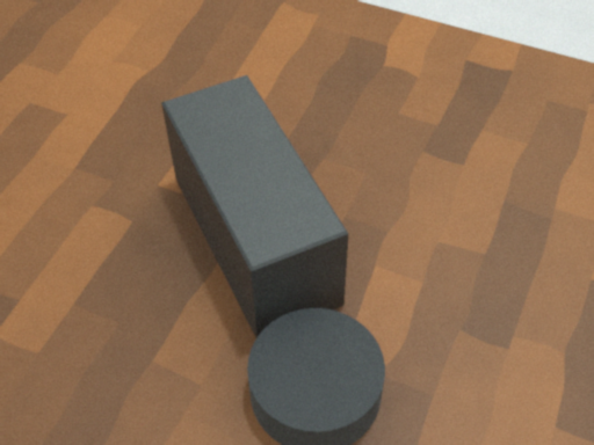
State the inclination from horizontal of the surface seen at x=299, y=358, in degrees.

0

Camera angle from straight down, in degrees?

38

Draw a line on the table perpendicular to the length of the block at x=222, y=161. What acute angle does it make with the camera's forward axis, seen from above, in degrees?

65

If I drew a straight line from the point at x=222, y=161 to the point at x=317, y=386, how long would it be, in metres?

0.10

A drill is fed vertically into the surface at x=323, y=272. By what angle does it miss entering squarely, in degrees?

90

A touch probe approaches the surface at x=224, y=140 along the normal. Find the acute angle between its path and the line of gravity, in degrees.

0

